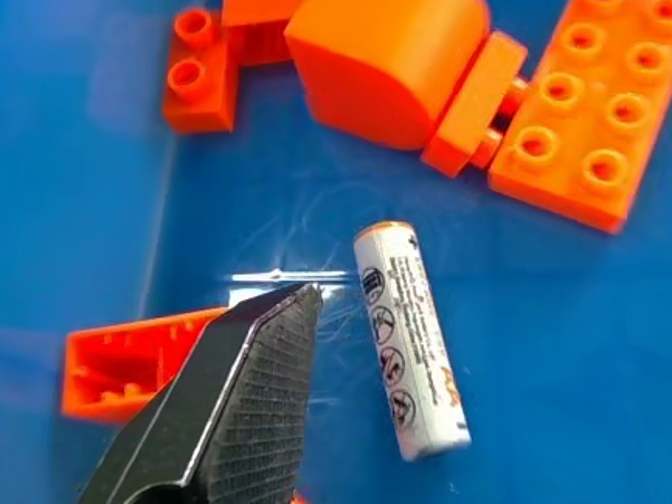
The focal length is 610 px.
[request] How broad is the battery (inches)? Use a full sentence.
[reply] To grasp the battery, the gripper must open about 0.5in.
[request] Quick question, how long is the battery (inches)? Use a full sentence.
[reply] End to end, the battery spans about 1.9in.
